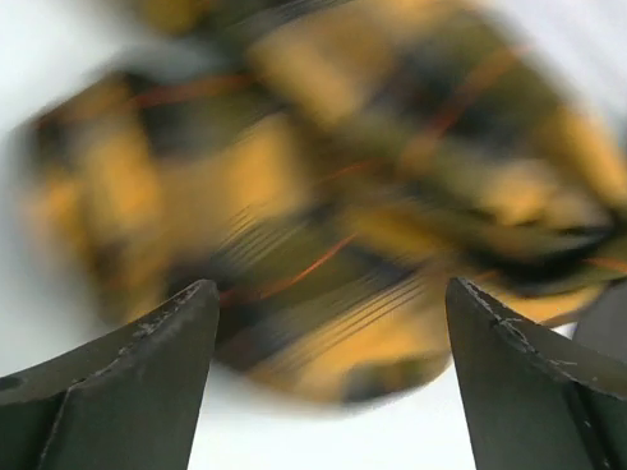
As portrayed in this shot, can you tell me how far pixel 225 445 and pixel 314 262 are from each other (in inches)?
5.15

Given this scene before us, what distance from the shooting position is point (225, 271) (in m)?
0.255

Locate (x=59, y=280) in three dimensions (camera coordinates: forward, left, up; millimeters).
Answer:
(278, 141, -25)

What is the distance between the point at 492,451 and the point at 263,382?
156 mm

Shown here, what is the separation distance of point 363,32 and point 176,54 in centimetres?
12.8

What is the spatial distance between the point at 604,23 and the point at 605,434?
22.75 inches

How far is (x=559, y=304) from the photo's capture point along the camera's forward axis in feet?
0.777

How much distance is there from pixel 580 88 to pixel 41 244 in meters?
0.482

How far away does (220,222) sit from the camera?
0.262 m

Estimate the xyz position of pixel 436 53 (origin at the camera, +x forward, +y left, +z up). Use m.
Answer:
(0.253, -0.064, 0.095)

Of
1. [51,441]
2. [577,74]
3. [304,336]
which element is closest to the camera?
[51,441]

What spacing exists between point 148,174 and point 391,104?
13.2 cm

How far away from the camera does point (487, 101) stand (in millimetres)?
245

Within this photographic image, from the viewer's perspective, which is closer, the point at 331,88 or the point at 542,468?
the point at 542,468

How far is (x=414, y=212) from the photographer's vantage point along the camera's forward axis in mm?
262

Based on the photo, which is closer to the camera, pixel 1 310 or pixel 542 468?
pixel 542 468

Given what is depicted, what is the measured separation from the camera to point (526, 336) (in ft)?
0.311

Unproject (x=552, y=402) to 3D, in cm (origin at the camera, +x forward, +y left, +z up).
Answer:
(7.6, -3.8, -2.7)

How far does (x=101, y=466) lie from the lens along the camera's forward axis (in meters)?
0.077

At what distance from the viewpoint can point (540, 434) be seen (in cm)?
8.0

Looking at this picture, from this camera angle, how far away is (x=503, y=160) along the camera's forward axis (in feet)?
0.780

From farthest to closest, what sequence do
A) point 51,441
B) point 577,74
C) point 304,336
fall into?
point 577,74
point 304,336
point 51,441
